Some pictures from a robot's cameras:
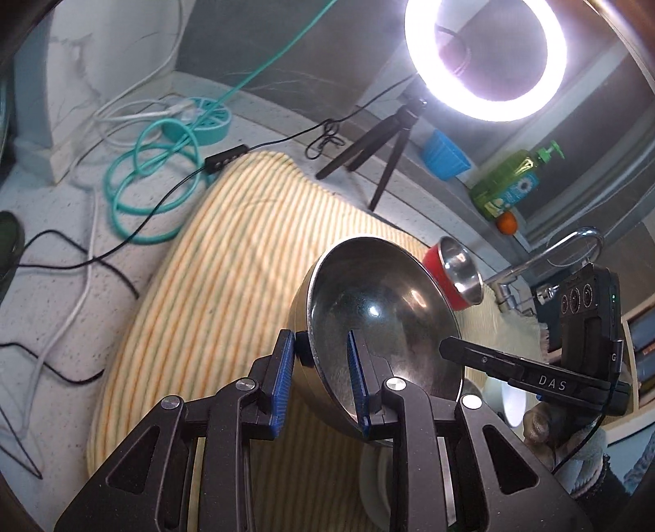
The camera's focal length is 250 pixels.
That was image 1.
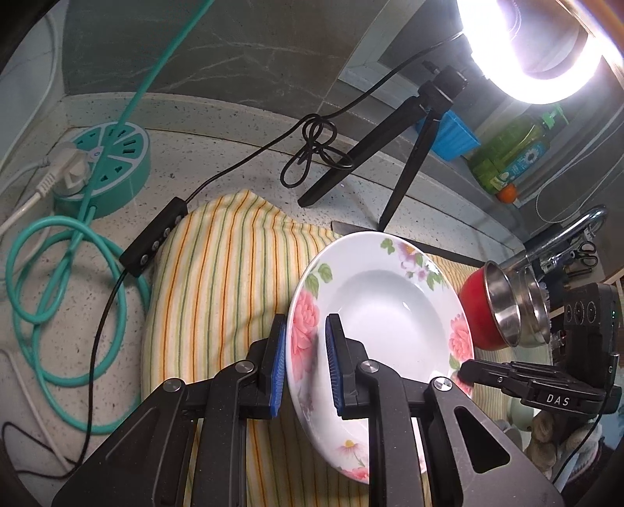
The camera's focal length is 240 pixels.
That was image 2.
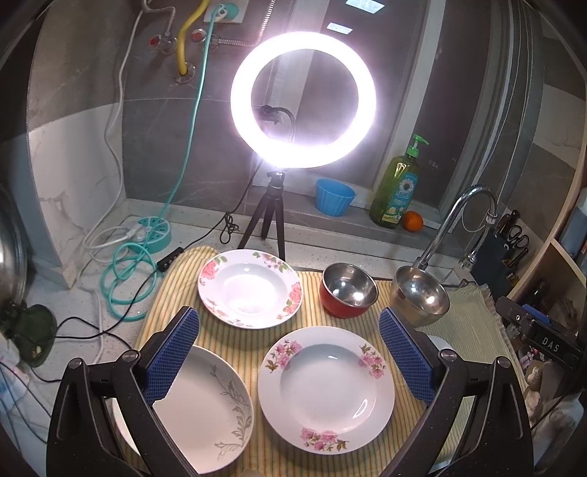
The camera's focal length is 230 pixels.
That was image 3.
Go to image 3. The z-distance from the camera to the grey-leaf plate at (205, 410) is 21.1 cm.
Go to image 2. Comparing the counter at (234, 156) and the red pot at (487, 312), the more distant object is the counter.
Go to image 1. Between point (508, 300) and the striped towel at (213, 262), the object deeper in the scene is point (508, 300).
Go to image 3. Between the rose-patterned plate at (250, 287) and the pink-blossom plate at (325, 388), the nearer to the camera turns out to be the pink-blossom plate.
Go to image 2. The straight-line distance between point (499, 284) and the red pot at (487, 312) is 9.3 cm.
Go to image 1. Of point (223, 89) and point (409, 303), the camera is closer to point (409, 303).
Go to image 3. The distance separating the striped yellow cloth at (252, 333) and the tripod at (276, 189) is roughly 26.5 cm.
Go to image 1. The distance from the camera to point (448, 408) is 6.8 cm.
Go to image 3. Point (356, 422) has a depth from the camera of 22.2 cm.
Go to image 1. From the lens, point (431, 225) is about 51.9 cm away.
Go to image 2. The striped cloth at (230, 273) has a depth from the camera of 15.3 cm.
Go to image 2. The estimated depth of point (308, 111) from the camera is 24.6 cm.
